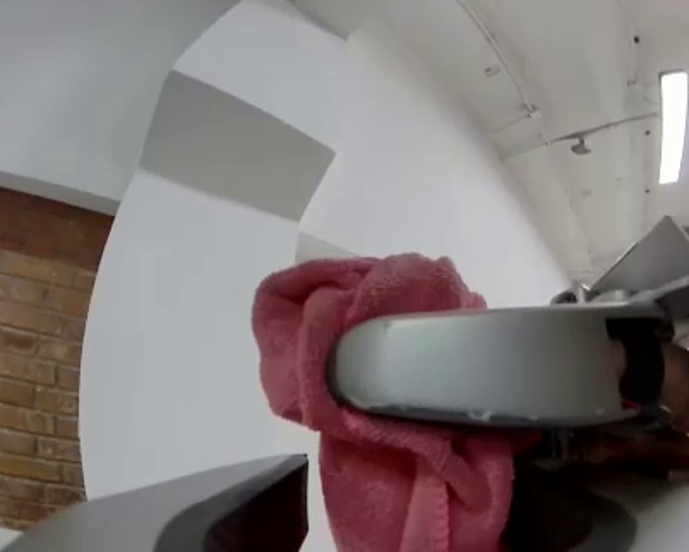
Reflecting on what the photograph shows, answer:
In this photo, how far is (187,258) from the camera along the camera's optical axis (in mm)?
525

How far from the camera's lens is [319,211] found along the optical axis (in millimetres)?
769

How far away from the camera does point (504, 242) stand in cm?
166.4

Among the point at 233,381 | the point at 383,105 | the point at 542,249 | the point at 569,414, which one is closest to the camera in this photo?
the point at 569,414

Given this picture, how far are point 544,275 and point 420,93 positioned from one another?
2232mm

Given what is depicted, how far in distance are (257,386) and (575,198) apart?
133.47 inches

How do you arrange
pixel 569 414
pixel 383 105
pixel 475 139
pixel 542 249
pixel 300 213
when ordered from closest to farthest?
1. pixel 569 414
2. pixel 300 213
3. pixel 383 105
4. pixel 475 139
5. pixel 542 249

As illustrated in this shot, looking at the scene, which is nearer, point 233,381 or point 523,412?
point 523,412

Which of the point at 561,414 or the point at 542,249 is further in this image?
the point at 542,249

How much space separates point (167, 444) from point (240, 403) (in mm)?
172

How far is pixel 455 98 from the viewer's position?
1666 millimetres

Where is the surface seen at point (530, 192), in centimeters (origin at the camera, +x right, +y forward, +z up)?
(191.6, 233.8, 98.2)

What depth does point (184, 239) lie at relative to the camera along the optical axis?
52.9 centimetres

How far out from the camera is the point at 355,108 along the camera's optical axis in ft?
3.152

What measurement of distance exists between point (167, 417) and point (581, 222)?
157.41 inches

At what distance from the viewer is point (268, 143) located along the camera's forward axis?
0.556 metres

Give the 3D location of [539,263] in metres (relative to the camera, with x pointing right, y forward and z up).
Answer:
(1.978, 2.243, 0.213)

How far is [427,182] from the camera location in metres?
1.161

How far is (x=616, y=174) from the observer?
1717 millimetres

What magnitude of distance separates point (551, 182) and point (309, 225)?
269.8cm

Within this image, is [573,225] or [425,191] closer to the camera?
[425,191]

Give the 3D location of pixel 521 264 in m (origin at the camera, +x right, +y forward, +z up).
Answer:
(1.441, 1.847, 0.145)

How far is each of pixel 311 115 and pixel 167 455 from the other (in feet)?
2.541
